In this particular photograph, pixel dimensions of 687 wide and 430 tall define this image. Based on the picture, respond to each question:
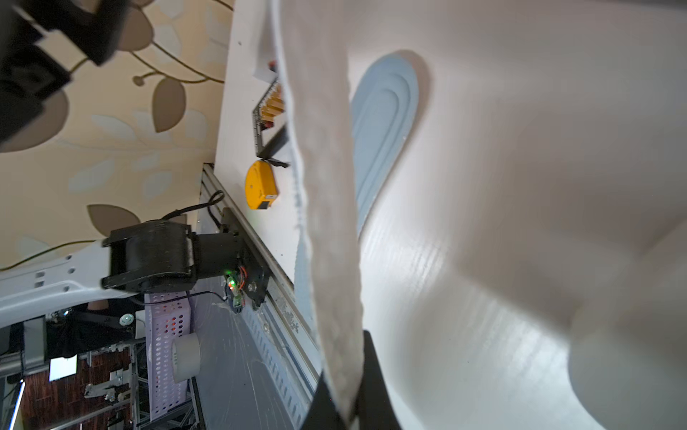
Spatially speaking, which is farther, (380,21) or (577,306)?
(380,21)

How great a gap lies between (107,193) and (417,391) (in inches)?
27.67

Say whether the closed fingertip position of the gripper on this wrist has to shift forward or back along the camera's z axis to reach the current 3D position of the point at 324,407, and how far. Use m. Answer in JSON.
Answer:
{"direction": "back", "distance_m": 0.032}

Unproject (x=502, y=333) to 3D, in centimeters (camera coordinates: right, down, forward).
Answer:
(8.6, 6.4, 13.5)

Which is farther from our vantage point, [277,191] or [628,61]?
[277,191]

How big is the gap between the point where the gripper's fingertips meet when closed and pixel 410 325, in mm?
97

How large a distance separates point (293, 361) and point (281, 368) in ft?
0.117

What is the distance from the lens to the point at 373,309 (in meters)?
0.201

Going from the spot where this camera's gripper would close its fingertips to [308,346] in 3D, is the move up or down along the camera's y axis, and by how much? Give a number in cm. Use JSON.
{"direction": "down", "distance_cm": 9.0}

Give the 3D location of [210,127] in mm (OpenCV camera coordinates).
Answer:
(-345, -193, 596)

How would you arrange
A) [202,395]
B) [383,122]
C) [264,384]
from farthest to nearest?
[202,395], [264,384], [383,122]

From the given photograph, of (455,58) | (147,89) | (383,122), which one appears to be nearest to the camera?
(455,58)

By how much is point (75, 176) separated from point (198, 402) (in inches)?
22.50

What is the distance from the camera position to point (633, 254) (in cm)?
10.0

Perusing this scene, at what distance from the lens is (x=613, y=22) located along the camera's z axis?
10.6cm

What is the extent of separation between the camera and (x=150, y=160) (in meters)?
0.552

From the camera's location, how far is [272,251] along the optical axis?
335mm

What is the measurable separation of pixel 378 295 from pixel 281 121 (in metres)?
0.213

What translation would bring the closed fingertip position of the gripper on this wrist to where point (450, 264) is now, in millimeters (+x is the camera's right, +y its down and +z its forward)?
(65, -18, 60)

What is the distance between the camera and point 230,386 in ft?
1.468

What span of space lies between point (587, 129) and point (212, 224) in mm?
600

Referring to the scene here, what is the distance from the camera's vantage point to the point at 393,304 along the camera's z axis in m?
0.187

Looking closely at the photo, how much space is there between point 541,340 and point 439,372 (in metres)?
0.067

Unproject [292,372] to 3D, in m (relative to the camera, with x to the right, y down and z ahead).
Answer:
(-0.068, 0.181, 0.288)

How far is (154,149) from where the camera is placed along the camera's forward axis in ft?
1.794

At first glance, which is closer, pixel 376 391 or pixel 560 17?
pixel 376 391

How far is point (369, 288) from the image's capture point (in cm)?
20.4
